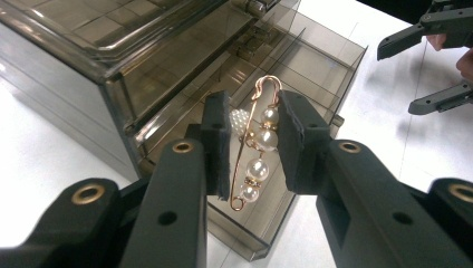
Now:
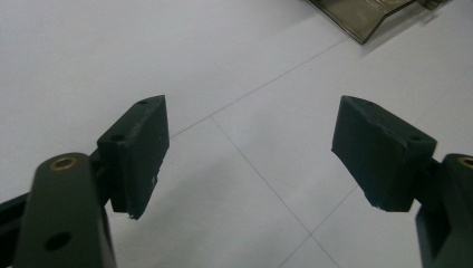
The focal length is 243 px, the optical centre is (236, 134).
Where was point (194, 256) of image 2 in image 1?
out of view
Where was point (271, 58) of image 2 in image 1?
out of view
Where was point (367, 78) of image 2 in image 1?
out of view
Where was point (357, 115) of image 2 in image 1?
on the gripper
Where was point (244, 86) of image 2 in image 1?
out of view
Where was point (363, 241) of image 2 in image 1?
out of view
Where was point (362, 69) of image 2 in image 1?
out of view
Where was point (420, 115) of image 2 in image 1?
out of view
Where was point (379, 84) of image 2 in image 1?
out of view
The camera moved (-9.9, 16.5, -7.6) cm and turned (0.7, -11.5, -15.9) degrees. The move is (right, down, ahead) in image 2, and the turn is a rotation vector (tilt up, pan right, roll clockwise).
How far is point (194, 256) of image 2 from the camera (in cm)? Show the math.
In image 1: out of view, so can't triangulate
Estimated depth ~ 11.9 cm
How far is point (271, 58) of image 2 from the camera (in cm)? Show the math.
In image 1: out of view, so can't triangulate
Estimated depth ~ 19.6 cm
